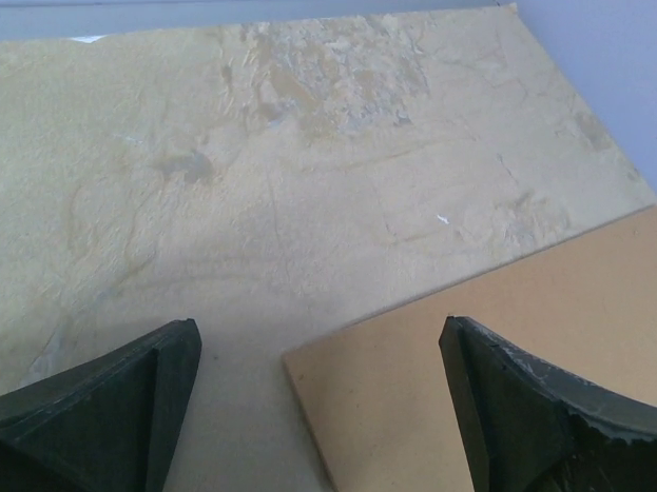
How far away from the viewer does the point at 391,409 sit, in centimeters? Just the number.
17.7
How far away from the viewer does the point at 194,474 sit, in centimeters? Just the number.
13.7
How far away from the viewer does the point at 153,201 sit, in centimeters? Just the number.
17.1
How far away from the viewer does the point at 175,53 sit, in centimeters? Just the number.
20.9
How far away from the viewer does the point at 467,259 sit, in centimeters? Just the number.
24.2
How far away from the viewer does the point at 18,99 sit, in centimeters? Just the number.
16.4
